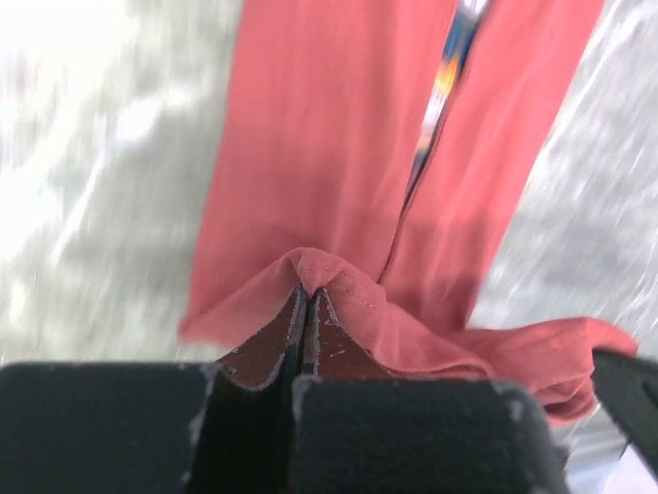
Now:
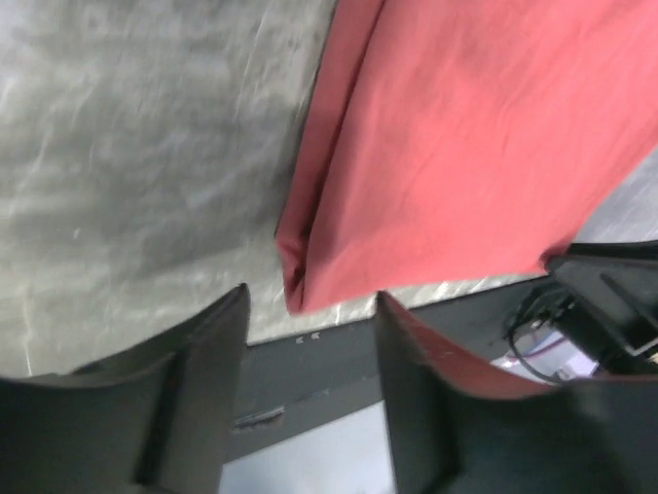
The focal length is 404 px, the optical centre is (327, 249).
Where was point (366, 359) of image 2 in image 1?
out of view
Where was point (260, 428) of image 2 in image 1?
out of view
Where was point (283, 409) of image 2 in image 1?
out of view
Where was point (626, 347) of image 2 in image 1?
out of view
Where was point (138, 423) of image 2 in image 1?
on the gripper
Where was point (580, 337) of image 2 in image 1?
out of view
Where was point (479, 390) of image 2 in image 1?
on the gripper
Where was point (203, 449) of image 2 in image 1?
on the gripper
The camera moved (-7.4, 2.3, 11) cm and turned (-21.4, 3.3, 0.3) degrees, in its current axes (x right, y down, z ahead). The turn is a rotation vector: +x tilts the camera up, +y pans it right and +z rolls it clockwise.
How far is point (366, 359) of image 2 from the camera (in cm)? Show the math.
Same point in image 1: out of view, so can't triangulate
Estimated depth ≈ 29.4 cm
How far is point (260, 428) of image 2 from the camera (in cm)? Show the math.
Same point in image 1: out of view, so can't triangulate
Estimated depth ≈ 27.2 cm
